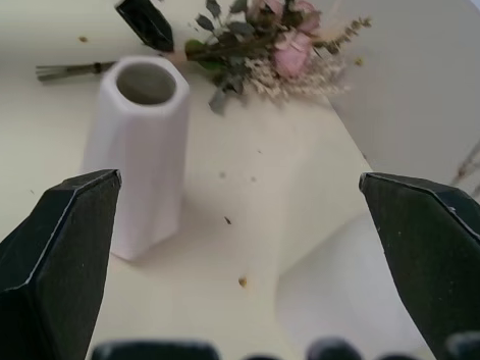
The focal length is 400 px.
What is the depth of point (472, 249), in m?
0.065
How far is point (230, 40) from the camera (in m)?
0.430
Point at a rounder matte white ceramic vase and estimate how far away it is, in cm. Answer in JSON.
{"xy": [138, 135], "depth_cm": 20.8}
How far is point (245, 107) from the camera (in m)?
0.444
